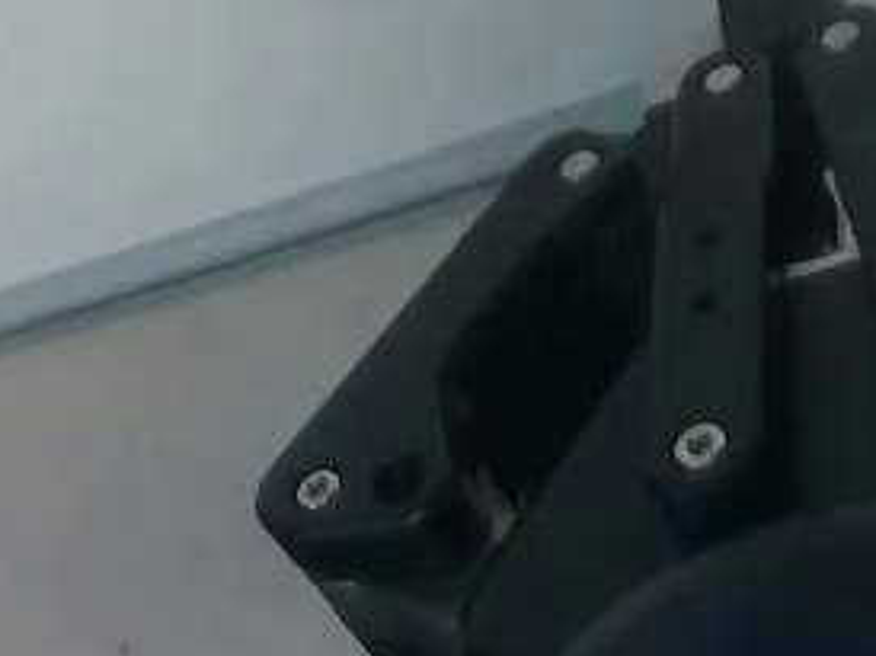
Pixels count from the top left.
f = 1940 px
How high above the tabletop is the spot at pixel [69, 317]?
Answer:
It's 0 mm up.
